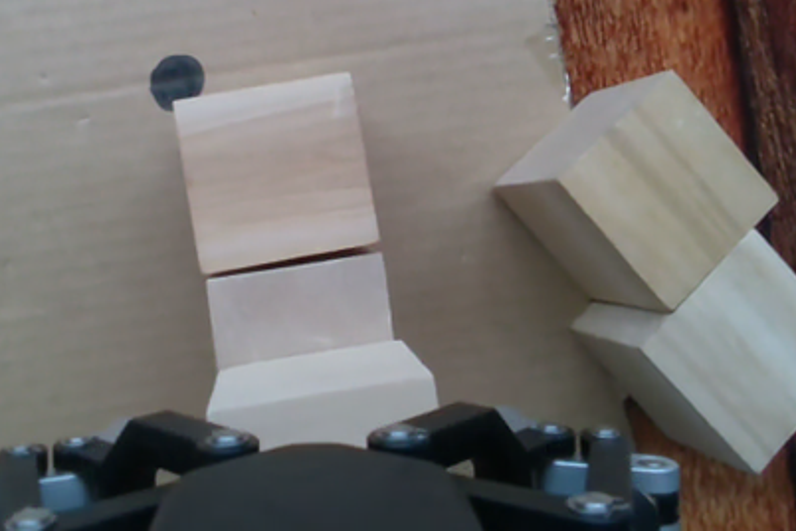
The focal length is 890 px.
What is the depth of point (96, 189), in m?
0.351
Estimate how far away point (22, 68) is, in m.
0.352
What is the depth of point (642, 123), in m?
0.306
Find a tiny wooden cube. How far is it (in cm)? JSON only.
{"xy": [636, 193], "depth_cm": 30.4}
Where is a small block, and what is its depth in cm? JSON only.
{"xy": [729, 365], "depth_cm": 30.6}
